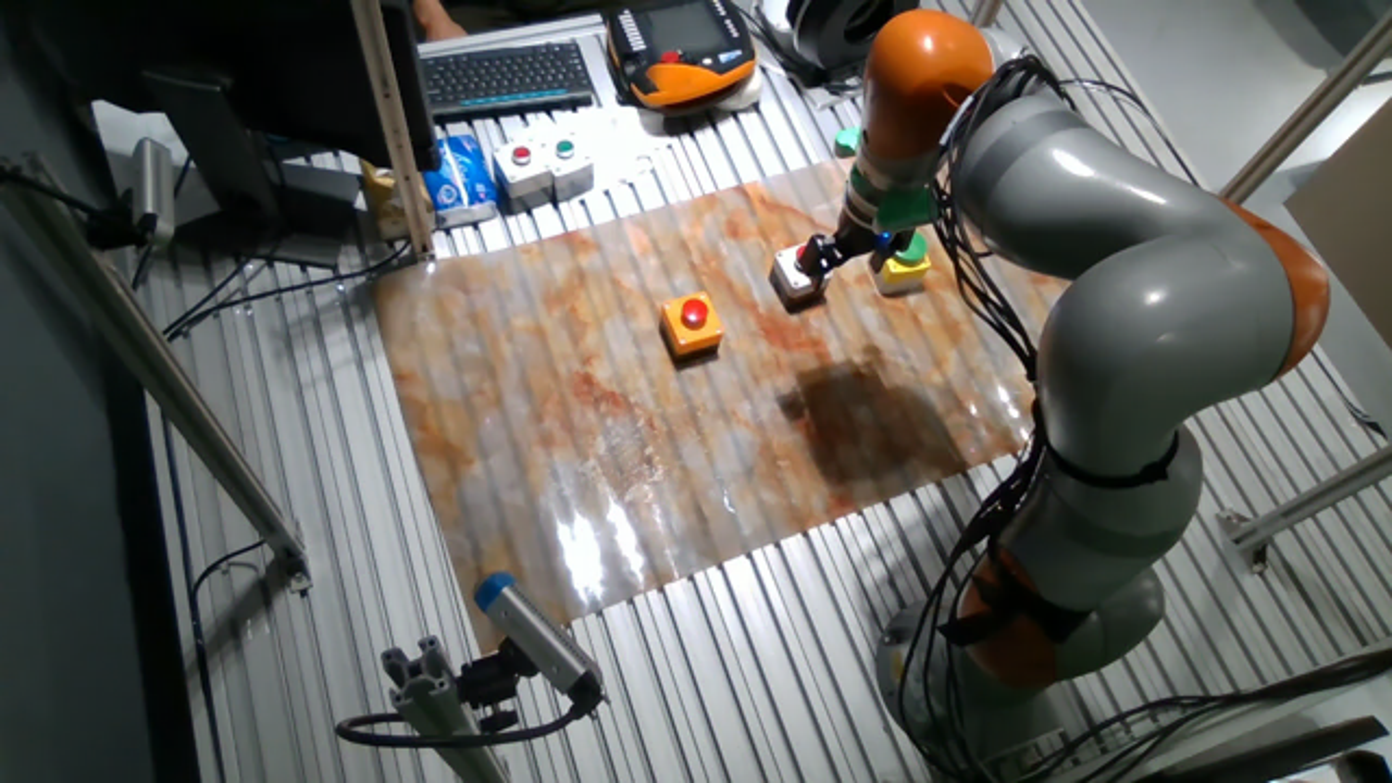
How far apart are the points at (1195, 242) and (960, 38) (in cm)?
34.1
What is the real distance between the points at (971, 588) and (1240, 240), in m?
0.417
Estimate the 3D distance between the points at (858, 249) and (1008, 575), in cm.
48.1
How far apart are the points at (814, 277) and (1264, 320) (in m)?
0.658
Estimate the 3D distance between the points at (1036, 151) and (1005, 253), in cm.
9.1
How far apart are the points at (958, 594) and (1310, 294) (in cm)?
43.5
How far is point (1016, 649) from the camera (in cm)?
94.3
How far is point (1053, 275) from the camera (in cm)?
87.1
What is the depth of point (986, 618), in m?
0.958
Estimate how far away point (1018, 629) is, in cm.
93.4
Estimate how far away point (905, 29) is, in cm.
96.1
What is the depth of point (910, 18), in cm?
96.5
